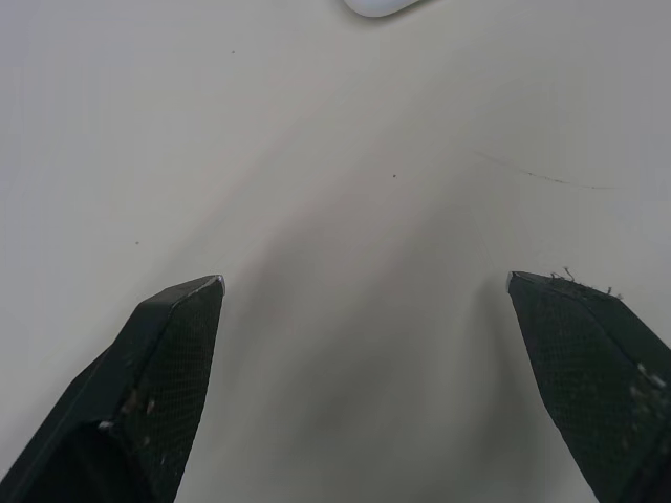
3D dist the point at (260, 247) to the point at (588, 416): 9 cm
nearer of the point at (574, 381) and the point at (260, 247): The point at (574, 381)
farthest of the point at (586, 190) and the point at (588, 416): The point at (586, 190)
